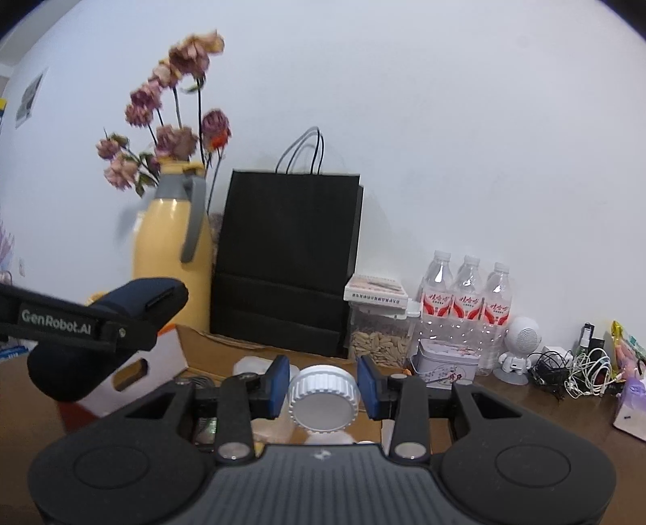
From where this photo was taken, how far away is the spot at (343, 59)? -> 53.6 cm
Depth comparison between the spot at (266, 329) and the spot at (203, 341): which is farther? -> the spot at (266, 329)
Distance from the spot at (324, 53) to the spot at (424, 496)? -> 77.6 cm
Give the depth of the spot at (270, 332) relative to the camera. -> 52.9 cm
What's the range from the camera to the spot at (324, 53)? -> 54.2 cm
What distance separates the spot at (232, 157) from the camera? -> 62.1 cm
Estimate the camera's range to the spot at (424, 496). -> 4.2 cm
